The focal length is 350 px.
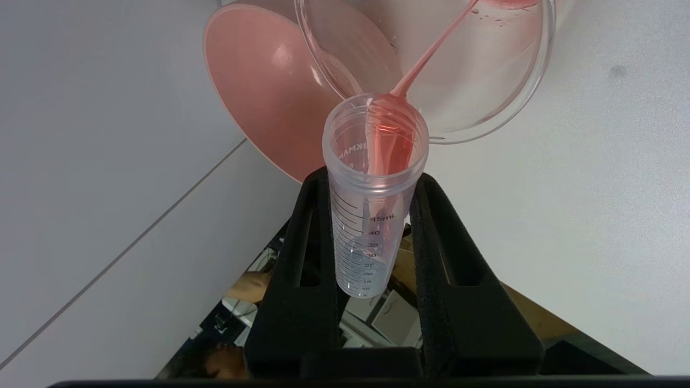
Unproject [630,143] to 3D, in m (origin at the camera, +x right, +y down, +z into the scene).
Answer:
(0.160, -0.026, 0.191)

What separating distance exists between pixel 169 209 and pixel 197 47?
7.28 inches

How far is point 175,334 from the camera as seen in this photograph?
576 millimetres

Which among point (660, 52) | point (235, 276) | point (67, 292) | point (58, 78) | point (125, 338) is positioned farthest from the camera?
point (235, 276)

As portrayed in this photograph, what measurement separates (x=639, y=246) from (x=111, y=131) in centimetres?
40.3

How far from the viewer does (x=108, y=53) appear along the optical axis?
0.245 meters

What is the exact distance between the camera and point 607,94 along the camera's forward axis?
0.591 feet

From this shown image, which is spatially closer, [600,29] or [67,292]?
[600,29]

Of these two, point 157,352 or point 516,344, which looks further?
point 157,352

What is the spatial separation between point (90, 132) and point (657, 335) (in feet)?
1.603

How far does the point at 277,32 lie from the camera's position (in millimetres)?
253

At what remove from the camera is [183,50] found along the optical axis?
0.297 meters

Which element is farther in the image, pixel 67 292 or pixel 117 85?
pixel 67 292

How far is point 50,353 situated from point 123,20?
0.339 metres

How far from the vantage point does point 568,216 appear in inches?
10.00

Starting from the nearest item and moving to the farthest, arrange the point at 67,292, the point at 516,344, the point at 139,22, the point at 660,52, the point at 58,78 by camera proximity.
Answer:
the point at 516,344 < the point at 660,52 < the point at 58,78 < the point at 139,22 < the point at 67,292

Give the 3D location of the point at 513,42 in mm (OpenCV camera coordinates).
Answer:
(95, -82, 190)

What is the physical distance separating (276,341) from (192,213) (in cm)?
40.8

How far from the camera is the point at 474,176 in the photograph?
0.926 feet

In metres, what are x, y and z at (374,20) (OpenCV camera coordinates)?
(0.022, -0.111, 0.225)

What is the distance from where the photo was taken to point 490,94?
0.221 m

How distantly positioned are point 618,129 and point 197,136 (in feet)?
1.168

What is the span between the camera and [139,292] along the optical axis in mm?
426
